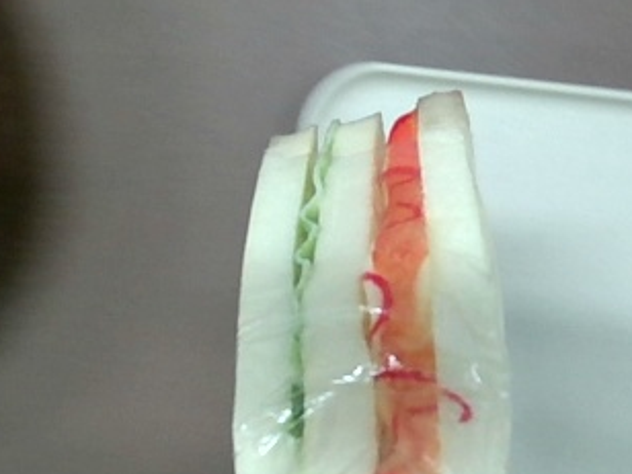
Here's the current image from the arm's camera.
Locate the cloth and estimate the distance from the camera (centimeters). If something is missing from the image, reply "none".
none
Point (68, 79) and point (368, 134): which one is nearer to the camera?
point (368, 134)
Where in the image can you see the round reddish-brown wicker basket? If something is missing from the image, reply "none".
none
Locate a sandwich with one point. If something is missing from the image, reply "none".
(374, 431)
